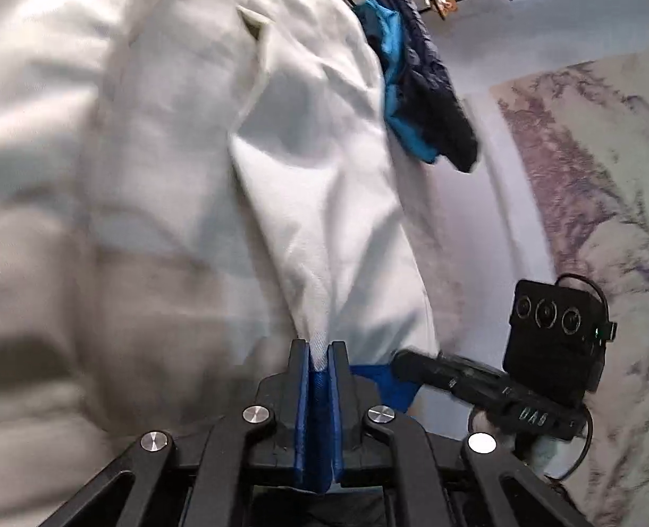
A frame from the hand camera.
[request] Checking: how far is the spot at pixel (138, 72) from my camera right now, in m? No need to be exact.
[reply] Somewhere near 0.11 meters.
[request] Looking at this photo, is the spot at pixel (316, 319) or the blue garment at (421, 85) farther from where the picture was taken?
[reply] The blue garment at (421, 85).
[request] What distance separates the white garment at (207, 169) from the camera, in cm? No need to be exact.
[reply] Estimated at 14 centimeters.
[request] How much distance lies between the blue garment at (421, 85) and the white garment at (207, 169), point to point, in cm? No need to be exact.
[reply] I'd say 39 centimeters.
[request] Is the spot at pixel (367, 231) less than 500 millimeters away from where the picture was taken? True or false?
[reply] True
